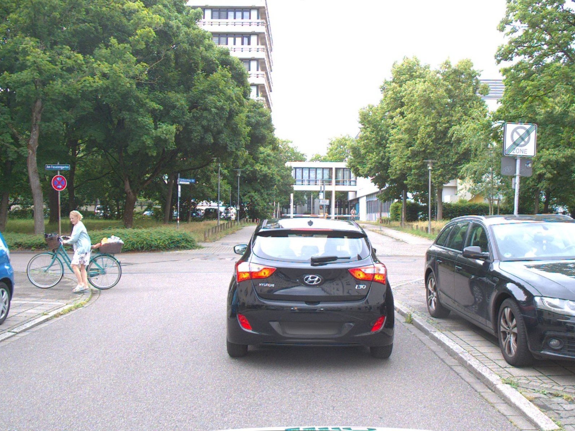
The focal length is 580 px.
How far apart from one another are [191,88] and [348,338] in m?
26.2

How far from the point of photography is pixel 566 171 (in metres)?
41.1

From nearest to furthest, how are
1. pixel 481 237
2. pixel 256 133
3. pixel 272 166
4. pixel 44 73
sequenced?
pixel 481 237
pixel 44 73
pixel 256 133
pixel 272 166

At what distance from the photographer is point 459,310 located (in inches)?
297

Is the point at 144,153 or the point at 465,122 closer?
the point at 144,153

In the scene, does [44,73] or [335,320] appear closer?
[335,320]

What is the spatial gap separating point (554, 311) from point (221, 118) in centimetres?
2535

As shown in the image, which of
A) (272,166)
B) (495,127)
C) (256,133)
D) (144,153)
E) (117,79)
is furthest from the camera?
(272,166)

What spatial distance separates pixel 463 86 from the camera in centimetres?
4191

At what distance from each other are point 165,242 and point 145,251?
941 mm

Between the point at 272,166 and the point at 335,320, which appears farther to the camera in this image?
the point at 272,166

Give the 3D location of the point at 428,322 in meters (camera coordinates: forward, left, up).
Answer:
(7.97, -1.95, -1.41)

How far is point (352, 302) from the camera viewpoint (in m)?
5.59

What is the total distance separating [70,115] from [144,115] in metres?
3.11

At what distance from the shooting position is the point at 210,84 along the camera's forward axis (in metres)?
28.6

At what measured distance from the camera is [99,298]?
36.8 ft

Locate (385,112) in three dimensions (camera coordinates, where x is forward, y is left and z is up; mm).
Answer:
(49756, -8473, 8416)

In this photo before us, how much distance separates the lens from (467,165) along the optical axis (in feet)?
108

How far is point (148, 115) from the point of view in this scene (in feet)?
87.3

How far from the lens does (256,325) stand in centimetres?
563

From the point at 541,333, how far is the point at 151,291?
8421 mm

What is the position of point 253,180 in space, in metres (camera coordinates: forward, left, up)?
(57.36, 3.31, 3.35)

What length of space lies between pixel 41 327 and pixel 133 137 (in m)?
20.5
